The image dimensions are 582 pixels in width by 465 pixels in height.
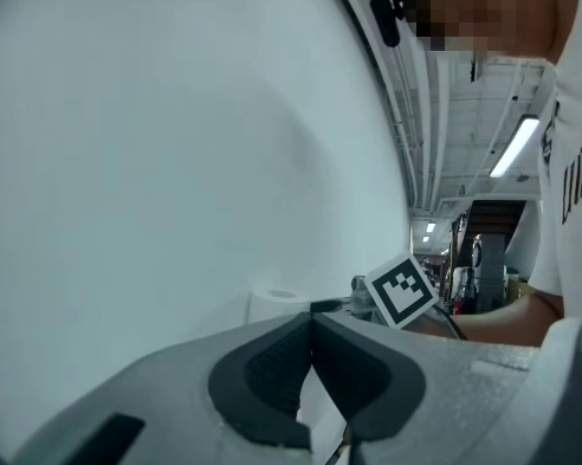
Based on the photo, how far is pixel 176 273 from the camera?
0.185 metres

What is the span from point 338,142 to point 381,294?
1.597 ft

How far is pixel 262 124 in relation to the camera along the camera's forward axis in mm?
268

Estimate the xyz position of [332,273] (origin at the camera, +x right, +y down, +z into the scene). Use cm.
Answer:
(12.3, 12.4, 51.1)

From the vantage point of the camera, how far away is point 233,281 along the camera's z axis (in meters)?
0.247

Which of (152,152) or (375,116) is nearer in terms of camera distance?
(152,152)

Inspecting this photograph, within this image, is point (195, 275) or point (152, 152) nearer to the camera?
point (152, 152)

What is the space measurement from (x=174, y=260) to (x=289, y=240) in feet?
0.671

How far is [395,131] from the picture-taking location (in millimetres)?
1522

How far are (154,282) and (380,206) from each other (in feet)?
3.604

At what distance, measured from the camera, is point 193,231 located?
199 mm

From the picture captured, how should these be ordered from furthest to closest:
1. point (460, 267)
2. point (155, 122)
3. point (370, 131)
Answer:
point (460, 267), point (370, 131), point (155, 122)

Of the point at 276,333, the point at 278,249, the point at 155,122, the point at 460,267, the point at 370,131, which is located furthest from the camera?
the point at 460,267

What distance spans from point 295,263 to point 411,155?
88.53 inches

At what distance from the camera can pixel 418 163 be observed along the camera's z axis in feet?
6.316

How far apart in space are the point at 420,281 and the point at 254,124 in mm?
315

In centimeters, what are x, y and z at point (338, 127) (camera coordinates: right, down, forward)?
(14.7, -33.7, 50.2)

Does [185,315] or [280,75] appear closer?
[185,315]

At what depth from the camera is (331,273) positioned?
1.648 feet

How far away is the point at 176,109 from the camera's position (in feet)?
0.538

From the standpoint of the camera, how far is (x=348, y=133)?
22.40 inches

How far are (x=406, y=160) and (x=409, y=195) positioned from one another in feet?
3.704

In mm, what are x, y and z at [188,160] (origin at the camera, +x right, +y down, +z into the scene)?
(-120, -82, 186)
